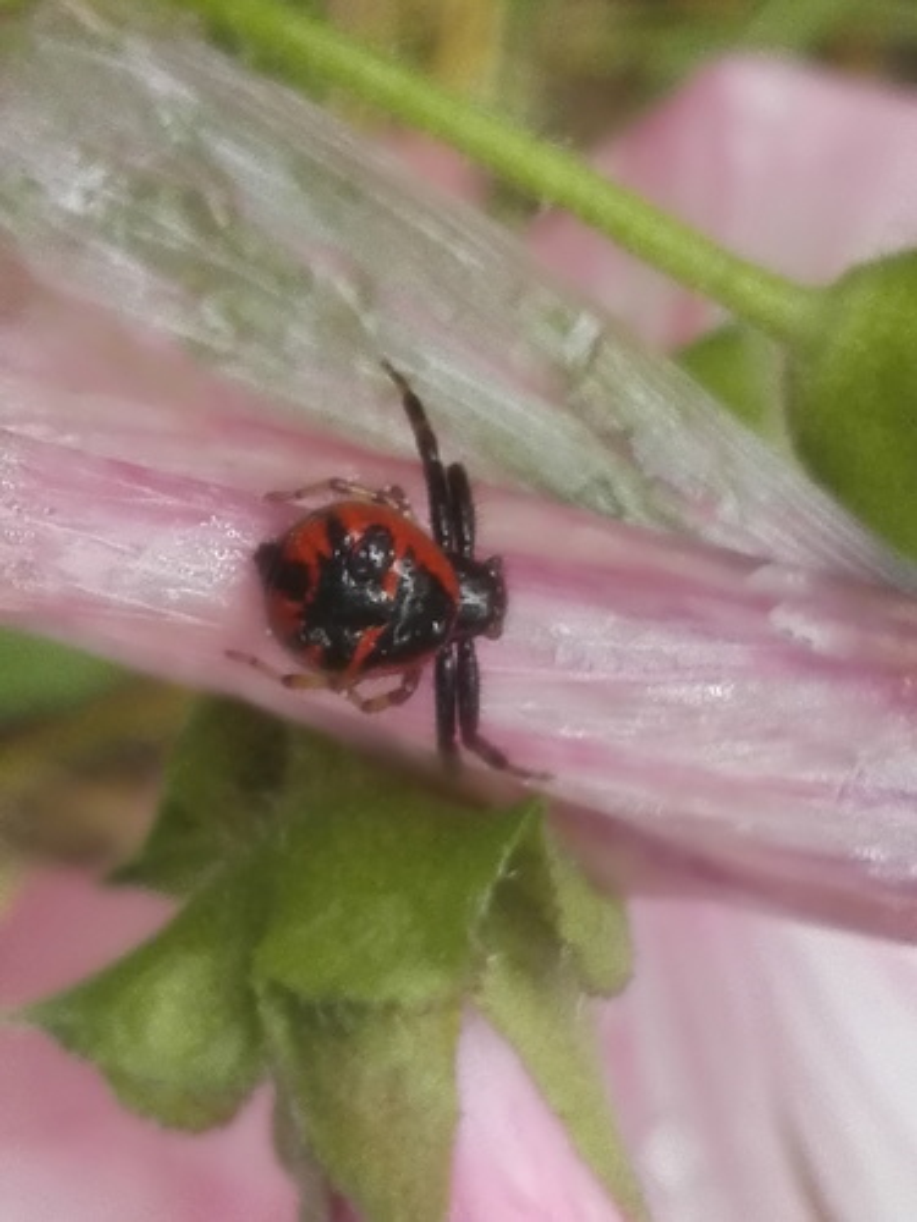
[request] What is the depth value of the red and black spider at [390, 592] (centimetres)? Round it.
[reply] Approx. 10 centimetres.
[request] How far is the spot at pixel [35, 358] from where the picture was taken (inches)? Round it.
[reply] Approx. 3 inches.
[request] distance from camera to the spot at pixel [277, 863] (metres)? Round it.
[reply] Approx. 0.09 metres.
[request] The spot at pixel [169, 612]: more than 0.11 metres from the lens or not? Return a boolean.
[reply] False
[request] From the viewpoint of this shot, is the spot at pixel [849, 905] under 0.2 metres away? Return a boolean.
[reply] True
